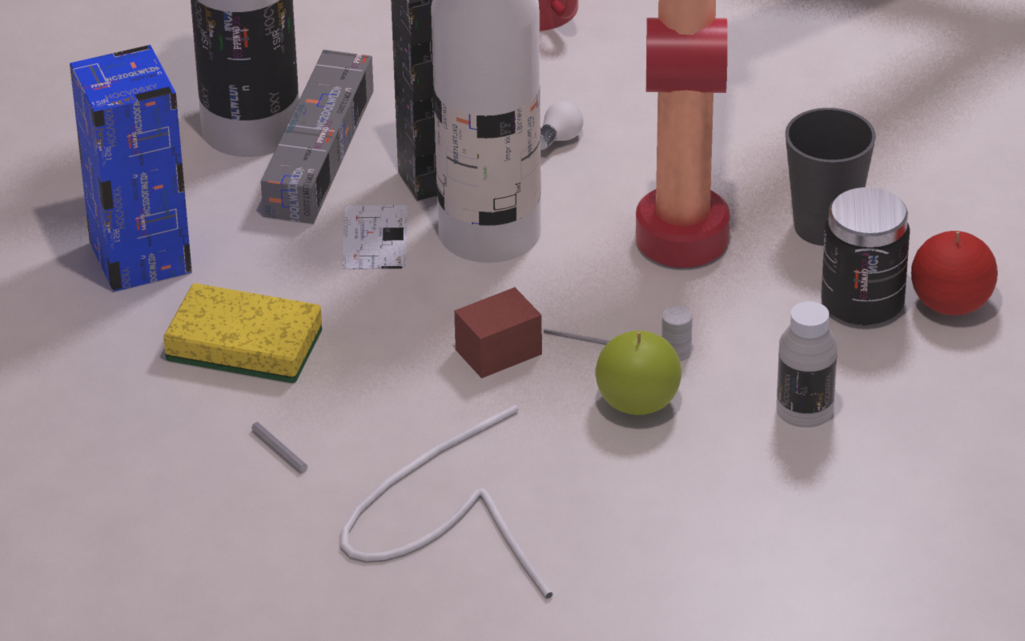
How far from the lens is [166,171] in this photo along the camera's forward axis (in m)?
2.988

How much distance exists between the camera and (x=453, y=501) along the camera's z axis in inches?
111.90

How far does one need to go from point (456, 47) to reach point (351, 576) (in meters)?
0.452

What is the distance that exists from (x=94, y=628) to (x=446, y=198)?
52.5 cm

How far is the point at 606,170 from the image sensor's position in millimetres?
3166

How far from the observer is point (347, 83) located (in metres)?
3.201

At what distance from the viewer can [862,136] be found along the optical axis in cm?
306.1

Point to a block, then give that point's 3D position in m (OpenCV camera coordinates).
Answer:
(498,332), at (-0.011, 0.010, 2.935)

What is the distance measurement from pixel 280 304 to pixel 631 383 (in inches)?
12.31

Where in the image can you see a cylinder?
(678, 329)

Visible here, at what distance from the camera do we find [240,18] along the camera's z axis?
309.2 centimetres

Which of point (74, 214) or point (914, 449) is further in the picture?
point (74, 214)

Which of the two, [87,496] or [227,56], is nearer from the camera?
[87,496]

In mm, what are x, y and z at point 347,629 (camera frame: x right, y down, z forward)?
(-124, 233, 2735)

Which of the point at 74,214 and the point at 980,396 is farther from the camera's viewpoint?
the point at 74,214

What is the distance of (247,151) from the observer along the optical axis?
10.445 ft

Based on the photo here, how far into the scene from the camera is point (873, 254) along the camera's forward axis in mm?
2946

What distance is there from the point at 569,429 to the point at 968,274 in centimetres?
35.5

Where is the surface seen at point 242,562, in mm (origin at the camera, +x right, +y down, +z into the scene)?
(-208, 187, 2792)
